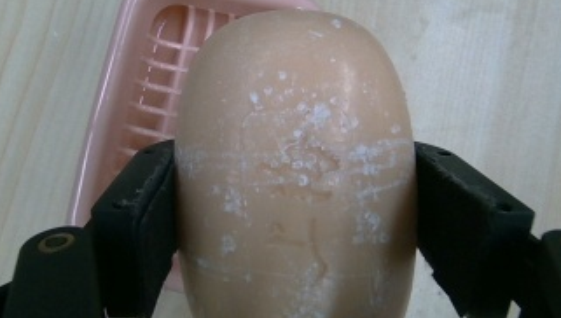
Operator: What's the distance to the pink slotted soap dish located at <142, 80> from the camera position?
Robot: Approximately 15.5 cm.
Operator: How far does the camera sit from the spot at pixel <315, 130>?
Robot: Depth: 7.2 cm.
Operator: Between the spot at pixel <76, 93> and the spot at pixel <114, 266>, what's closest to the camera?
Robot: That would be the spot at pixel <114, 266>.
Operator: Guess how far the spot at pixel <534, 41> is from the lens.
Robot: Looks like 18.4 cm.
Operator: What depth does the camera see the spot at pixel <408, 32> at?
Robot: About 18.1 cm from the camera.
